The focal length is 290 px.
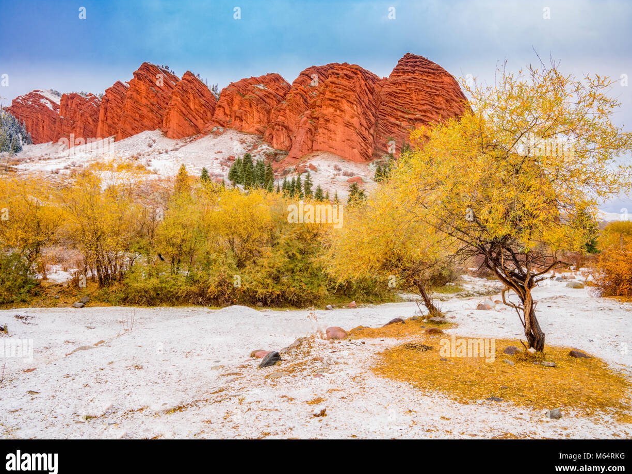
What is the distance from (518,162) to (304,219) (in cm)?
1400

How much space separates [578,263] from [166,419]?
4234cm

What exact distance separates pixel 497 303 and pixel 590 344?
1042cm

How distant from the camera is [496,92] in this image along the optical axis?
621cm

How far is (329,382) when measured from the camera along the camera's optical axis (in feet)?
18.8

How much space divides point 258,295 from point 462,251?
13.5 m

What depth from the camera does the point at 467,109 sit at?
709cm

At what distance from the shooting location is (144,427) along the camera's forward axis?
441cm

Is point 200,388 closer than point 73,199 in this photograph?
Yes

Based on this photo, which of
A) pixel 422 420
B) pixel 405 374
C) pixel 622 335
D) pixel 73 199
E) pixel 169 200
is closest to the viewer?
pixel 422 420

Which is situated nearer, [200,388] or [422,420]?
[422,420]

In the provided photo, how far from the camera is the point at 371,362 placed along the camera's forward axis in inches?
275

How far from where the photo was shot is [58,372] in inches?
286

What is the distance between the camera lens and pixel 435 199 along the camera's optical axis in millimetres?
6272

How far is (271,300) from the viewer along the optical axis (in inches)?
738

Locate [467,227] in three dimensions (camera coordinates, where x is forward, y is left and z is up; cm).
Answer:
(627, -331, 21)

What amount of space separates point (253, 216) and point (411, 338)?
1231 centimetres

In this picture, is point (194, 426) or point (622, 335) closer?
point (194, 426)

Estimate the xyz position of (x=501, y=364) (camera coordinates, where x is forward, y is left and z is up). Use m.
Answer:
(6.21, -4.03, -2.78)

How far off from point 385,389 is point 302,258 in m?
14.2

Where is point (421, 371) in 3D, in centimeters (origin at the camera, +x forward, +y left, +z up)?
(609, -226, -287)

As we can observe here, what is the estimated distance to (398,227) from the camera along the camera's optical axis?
24.3 ft

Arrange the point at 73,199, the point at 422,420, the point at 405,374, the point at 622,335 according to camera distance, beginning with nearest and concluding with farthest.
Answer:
1. the point at 422,420
2. the point at 405,374
3. the point at 622,335
4. the point at 73,199
